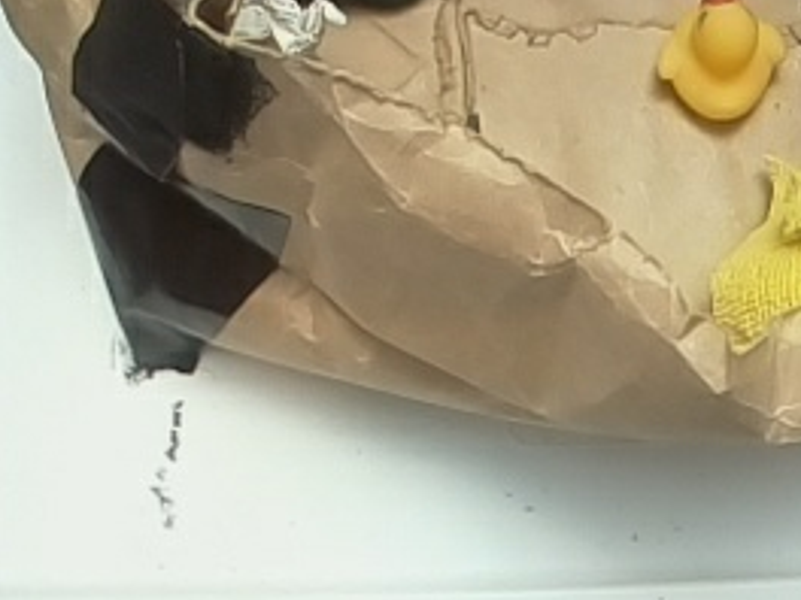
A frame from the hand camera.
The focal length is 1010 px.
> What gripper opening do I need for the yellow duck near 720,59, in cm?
2.9
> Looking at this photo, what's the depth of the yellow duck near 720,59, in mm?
276
